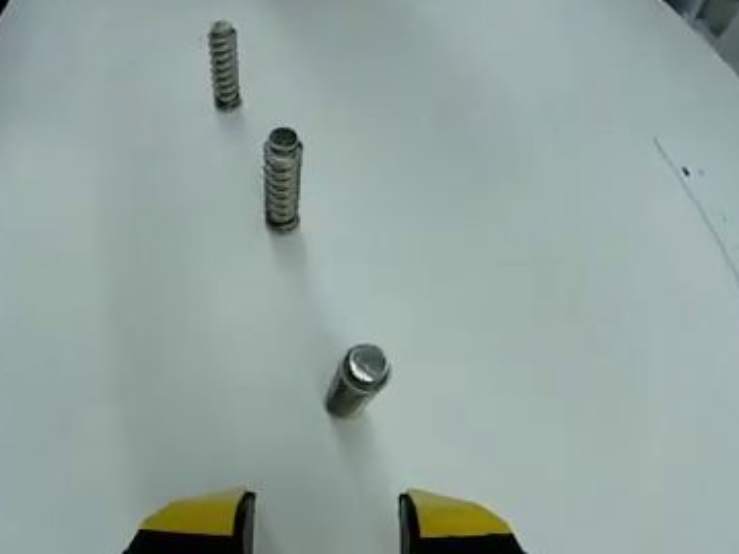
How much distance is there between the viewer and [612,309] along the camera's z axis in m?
0.224

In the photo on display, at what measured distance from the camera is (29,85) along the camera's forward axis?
23.3 cm

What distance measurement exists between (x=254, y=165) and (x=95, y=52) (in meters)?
0.189

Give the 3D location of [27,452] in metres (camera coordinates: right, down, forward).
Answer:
(-0.147, 0.075, 0.135)

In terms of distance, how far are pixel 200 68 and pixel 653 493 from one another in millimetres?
378

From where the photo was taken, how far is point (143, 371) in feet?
0.537

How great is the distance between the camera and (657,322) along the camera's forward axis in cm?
22.9

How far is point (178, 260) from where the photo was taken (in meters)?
0.190

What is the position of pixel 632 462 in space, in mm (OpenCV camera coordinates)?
(142, 93, 185)

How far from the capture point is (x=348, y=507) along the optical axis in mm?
155

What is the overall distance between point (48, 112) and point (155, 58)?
0.280 feet

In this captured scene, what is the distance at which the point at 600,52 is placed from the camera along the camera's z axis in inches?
15.24

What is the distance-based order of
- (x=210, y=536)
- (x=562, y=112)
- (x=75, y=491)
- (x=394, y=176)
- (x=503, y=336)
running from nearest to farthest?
1. (x=210, y=536)
2. (x=75, y=491)
3. (x=503, y=336)
4. (x=394, y=176)
5. (x=562, y=112)

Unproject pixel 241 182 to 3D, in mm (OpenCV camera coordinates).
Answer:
(-65, -50, 217)

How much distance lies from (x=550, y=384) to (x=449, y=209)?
10.5 centimetres

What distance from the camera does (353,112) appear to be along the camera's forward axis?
0.837ft

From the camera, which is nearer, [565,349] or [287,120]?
[565,349]

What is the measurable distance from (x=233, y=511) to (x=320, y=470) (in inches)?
2.95

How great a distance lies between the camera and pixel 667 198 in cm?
28.9

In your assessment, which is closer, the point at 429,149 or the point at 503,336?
the point at 503,336

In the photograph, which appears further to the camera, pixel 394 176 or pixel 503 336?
pixel 394 176

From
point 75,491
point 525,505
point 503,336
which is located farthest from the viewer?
point 503,336

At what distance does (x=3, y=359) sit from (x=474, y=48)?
0.387m
